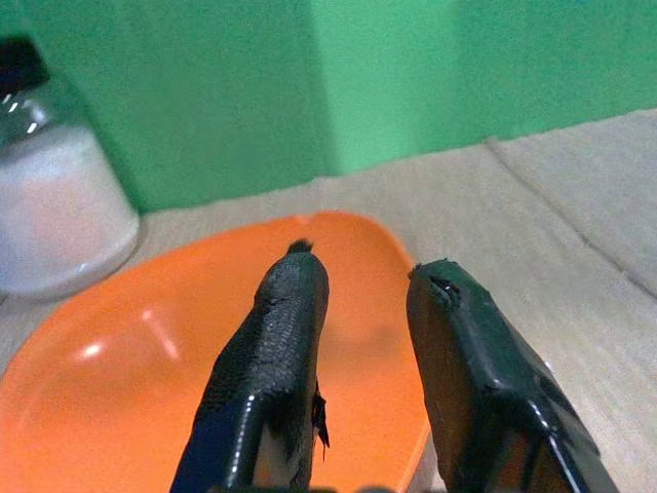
<question>How far away does the spot at pixel (x=138, y=63) sit from the point where this was shot? Answer in a sentence.</question>
<answer>The depth is 12.6 inches.</answer>
<question>Calculate the distance from the spot at pixel (x=451, y=292) to the spot at pixel (x=506, y=330). Tell me briefly.</question>
<answer>0.5 inches or so.</answer>
<question>Does the spot at pixel (x=615, y=221) fall at a range of less than 8 inches from the camera?</question>
<answer>No</answer>
<question>depth from camera for the spot at pixel (x=601, y=53)
Tell me briefly.</question>
<answer>Estimated at 14.2 inches.</answer>
<question>Compute the depth of the spot at pixel (x=601, y=52) in camera coordinates. Answer in a sentence.</question>
<answer>I'd say 14.2 inches.</answer>
<question>Relative to the camera, is the spot at pixel (x=451, y=292) farther off than the spot at pixel (x=163, y=270)?</question>
<answer>No</answer>
